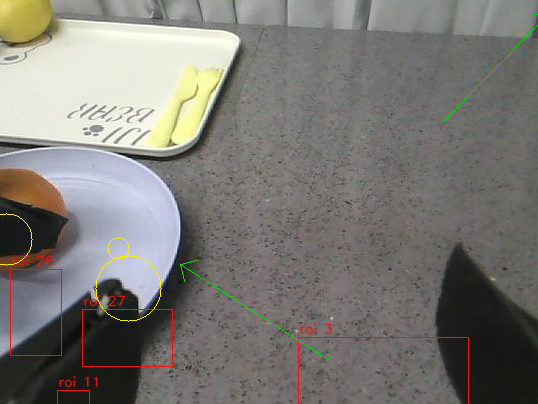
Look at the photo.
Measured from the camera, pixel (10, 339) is 32.9 cm away.
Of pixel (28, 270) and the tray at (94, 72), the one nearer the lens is pixel (28, 270).
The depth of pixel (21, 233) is 30.0 cm.
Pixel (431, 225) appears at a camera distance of 40.1 cm.
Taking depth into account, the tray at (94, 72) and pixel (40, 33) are 12.2 cm apart.
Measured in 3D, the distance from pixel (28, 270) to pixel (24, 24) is 38.3 cm.
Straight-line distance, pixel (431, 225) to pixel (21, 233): 29.2 cm.
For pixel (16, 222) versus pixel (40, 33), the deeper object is pixel (40, 33).
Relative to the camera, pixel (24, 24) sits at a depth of 61.4 cm.
